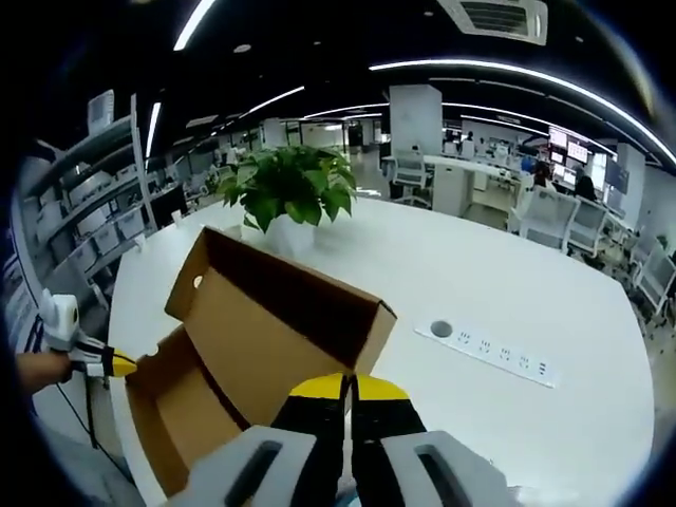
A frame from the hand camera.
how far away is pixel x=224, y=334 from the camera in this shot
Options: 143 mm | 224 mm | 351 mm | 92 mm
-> 224 mm
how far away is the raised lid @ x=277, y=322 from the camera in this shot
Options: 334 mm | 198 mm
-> 198 mm
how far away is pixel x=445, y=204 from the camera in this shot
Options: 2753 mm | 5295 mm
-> 2753 mm
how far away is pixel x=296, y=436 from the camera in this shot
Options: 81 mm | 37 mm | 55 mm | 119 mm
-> 55 mm
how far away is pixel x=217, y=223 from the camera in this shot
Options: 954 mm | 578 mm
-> 954 mm
